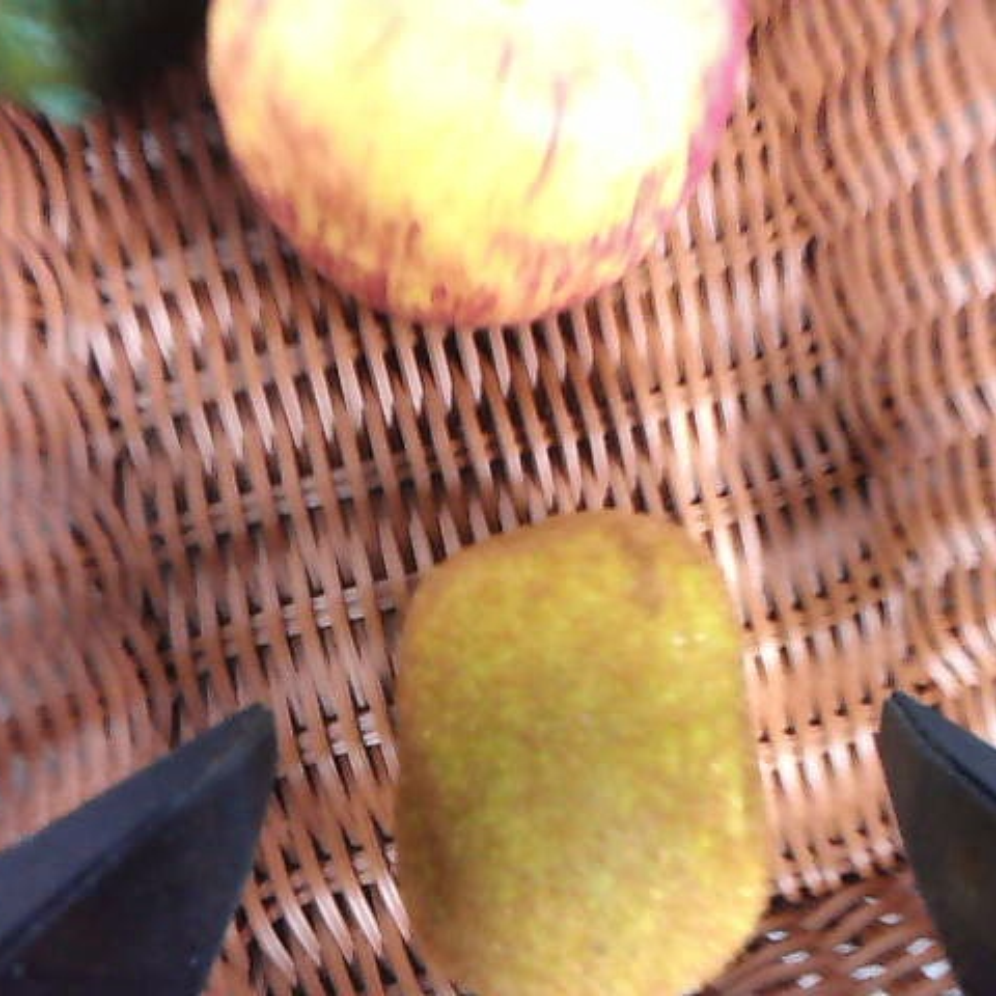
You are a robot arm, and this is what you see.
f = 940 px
Operator: Could you estimate how far the golden oval fruit is from the camera? (in millimeters)
Robot: approximately 117 mm
